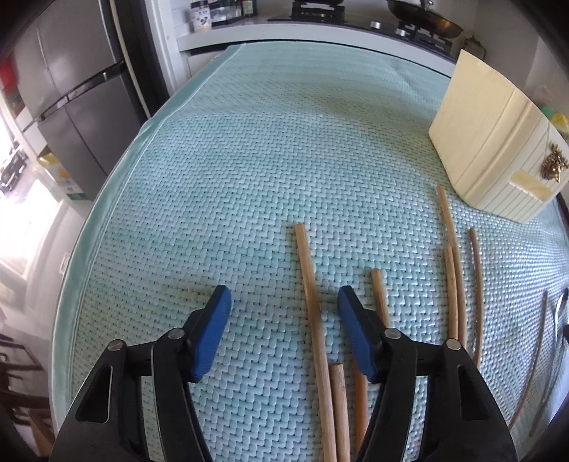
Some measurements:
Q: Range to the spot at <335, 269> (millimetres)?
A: around 131 mm
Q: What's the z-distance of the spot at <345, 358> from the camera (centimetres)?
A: around 10.5 cm
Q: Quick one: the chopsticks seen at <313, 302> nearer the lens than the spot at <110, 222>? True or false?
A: true
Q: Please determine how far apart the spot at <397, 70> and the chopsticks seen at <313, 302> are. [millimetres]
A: around 513 mm
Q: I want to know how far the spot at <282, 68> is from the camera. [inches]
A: around 11.6 in
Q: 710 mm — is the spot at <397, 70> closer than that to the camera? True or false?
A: true
